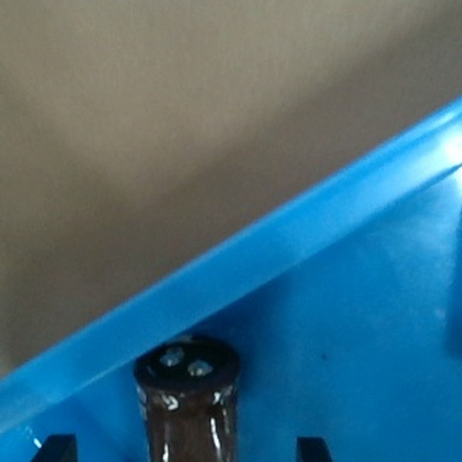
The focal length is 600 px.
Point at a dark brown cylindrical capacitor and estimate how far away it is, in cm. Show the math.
Location: (188, 378)
Edges: (150, 450), (237, 449)
Apparent size = sqrt((237 - 150)^2 + (450 - 449)^2) = 87 px
Real size ≈ 2.4 cm
Depth = focal length * real size / apparent size = 600 * 2.4 / 87 = 16.6 cm
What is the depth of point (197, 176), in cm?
16.1
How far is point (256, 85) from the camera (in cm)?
15.2
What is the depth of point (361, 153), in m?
0.159
